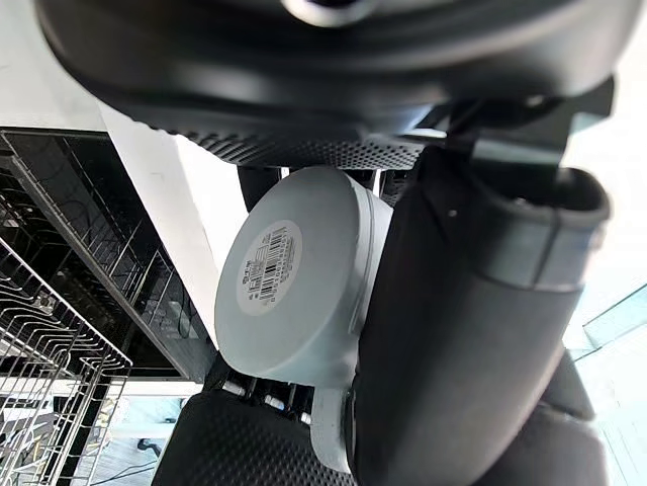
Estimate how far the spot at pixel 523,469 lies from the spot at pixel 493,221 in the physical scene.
4.7 cm

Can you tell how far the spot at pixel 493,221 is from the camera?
4.1 cm

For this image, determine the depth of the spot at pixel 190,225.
24.0 cm

